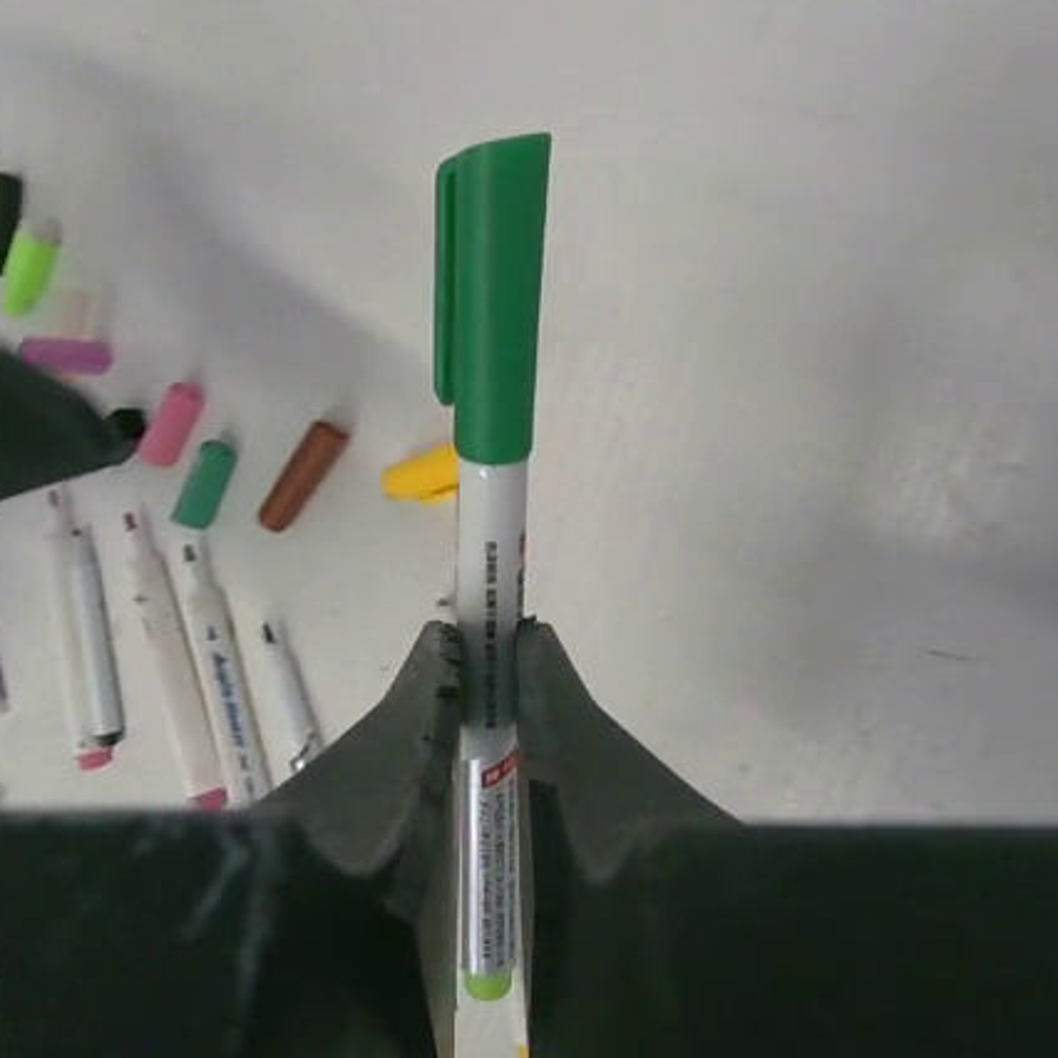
**Question:** Please estimate the real-world length of the green plastic cap seen at (490, 185), taking its longest visible dimension.
**Answer:** 4.0 cm

**Question:** will need to grip the green plastic cap seen at (490, 185), how wide is it
**Answer:** 1.3 cm

**Question:** Give the 3D distance separating the yellow cap seen at (425, 478) and the green plastic cap seen at (490, 185).
**Answer:** 15.6 cm

**Question:** Does the yellow cap seen at (425, 478) or the green plastic cap seen at (490, 185) sit farther from the camera?
**Answer:** the yellow cap

